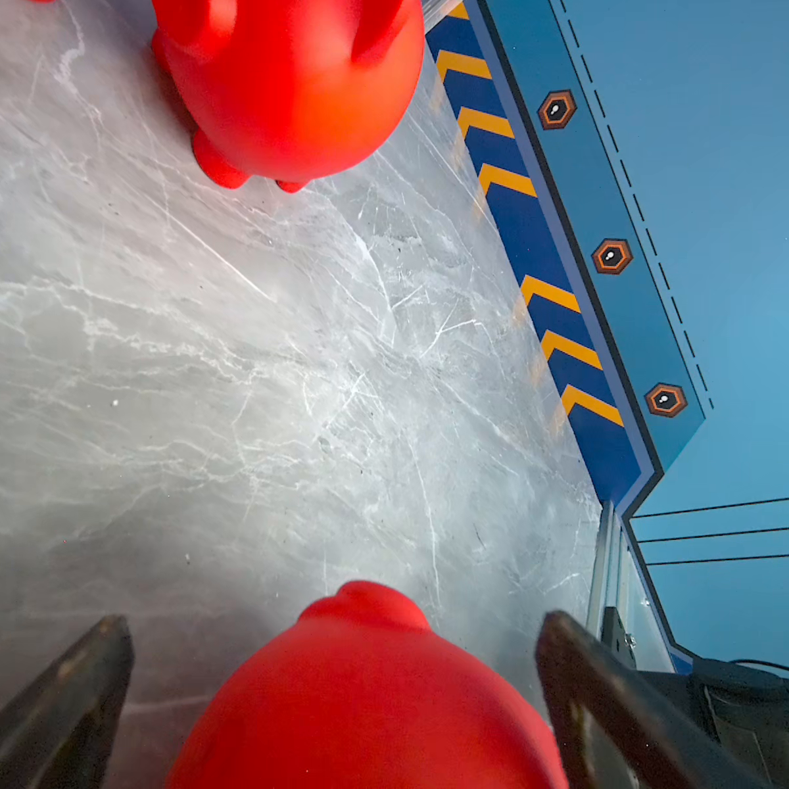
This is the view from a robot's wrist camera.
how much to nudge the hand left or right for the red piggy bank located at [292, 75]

Left 1.5 cm.

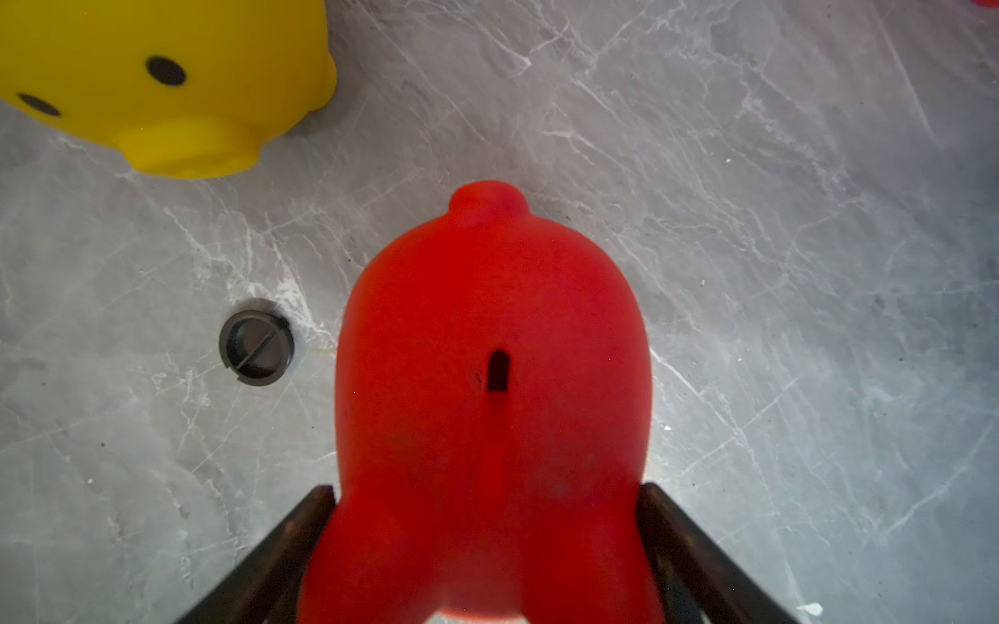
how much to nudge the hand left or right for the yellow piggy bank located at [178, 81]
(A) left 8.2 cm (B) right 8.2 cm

A

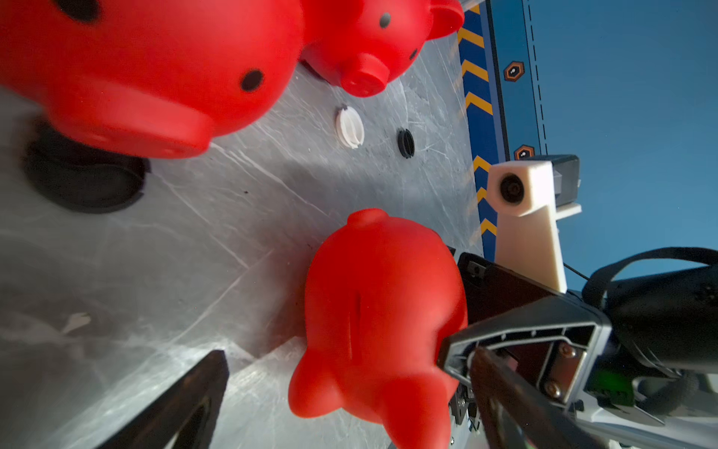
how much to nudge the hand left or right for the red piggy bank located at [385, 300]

Right 1.7 cm.

